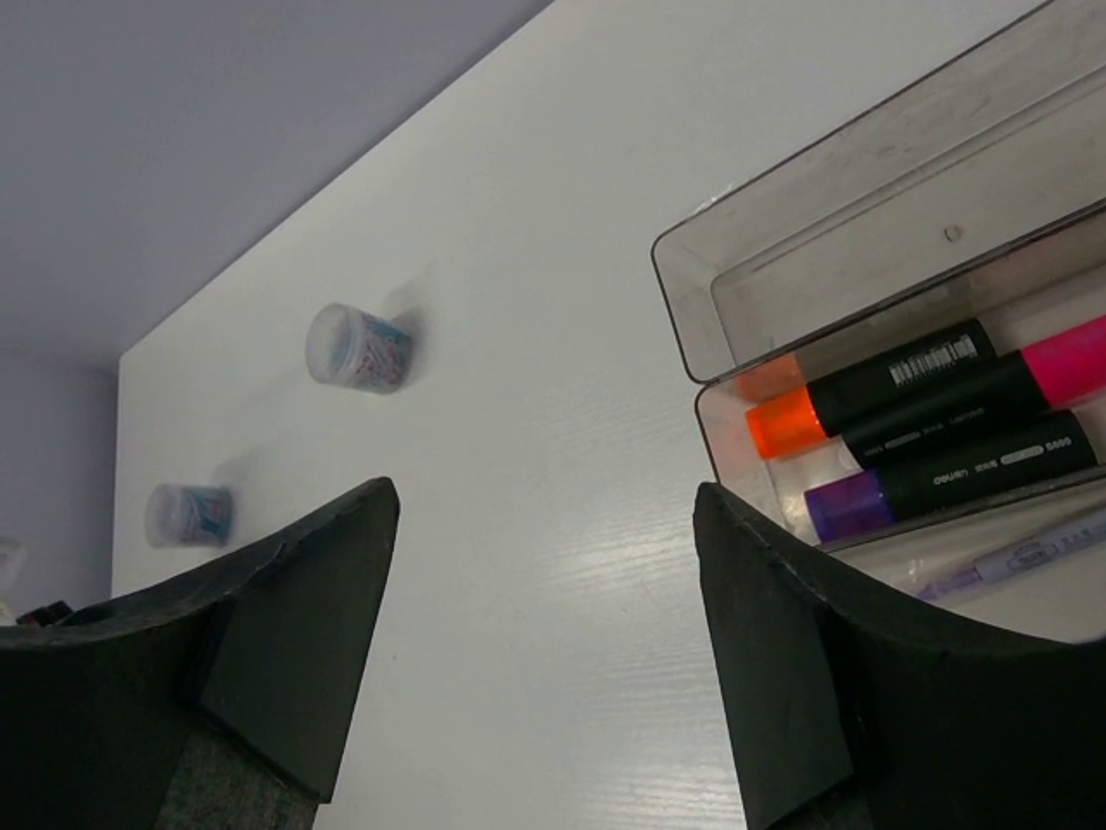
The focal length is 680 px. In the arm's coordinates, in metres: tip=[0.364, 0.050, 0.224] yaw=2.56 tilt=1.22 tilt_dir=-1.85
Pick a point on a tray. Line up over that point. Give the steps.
Tray: at (692, 287)
Where the gripper would land: (838, 533)
Offset right in the picture ≈ -0.056 m
Offset up in the picture ≈ 0.123 m
Picture right, in the arm's axes = (cos(yaw), sin(yaw)) = (cos(2.56), sin(2.56)) = (-0.836, 0.549)
Picture up, in the arm's axes = (-sin(yaw), cos(yaw)) = (-0.549, -0.836)
Move = offset right × picture right + offset up × picture up = -0.056 × (-0.836, 0.549) + 0.123 × (-0.549, -0.836) = (-0.021, -0.134) m
Goal = tip + move = (0.364, 0.050) + (-0.021, -0.134) = (0.343, -0.084) m
Distance to move = √((-0.021)² + (-0.134)²) = 0.136 m
Lined up before the move (within 0.02 m)? 0.136 ≥ 0.02, so no
